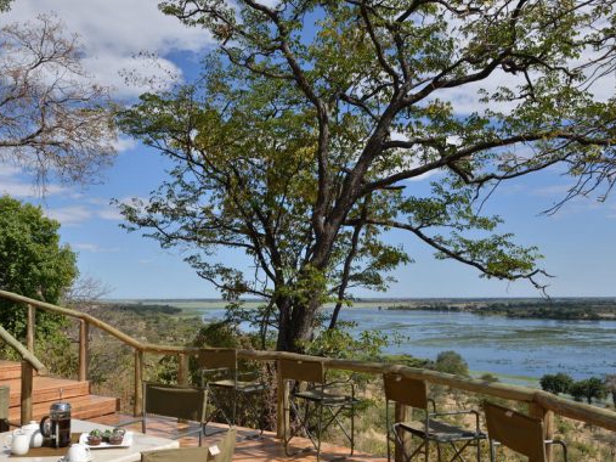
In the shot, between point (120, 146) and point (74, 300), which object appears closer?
point (120, 146)

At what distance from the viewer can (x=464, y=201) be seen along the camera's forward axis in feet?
35.3

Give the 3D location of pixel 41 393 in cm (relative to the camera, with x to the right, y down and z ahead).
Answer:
(-281, 171, 603)

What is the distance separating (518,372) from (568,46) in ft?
69.3

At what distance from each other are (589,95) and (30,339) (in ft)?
28.6

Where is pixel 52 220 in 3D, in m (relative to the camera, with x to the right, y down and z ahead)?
(-5.92, -0.24, 13.39)

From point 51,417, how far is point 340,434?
10256 millimetres

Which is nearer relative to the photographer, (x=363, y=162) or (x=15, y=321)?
(x=363, y=162)

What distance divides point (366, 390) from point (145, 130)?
272 inches

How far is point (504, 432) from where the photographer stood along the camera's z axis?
3.30 meters

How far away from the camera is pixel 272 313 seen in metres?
11.3

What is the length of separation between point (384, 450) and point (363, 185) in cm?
565

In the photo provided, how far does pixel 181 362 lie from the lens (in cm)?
644

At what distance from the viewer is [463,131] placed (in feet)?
33.6

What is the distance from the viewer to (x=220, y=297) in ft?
39.0

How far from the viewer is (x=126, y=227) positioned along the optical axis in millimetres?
12233

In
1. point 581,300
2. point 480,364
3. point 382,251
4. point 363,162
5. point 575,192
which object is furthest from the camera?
point 480,364

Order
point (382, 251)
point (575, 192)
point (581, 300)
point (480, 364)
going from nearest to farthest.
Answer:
1. point (575, 192)
2. point (382, 251)
3. point (581, 300)
4. point (480, 364)

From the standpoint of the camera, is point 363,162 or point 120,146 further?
point 120,146

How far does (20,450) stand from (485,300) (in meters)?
15.0

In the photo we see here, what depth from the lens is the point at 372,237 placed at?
12099 millimetres

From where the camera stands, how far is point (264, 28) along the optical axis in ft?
35.3

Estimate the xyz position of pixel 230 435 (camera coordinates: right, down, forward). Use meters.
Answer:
(-0.38, 0.99, 2.81)
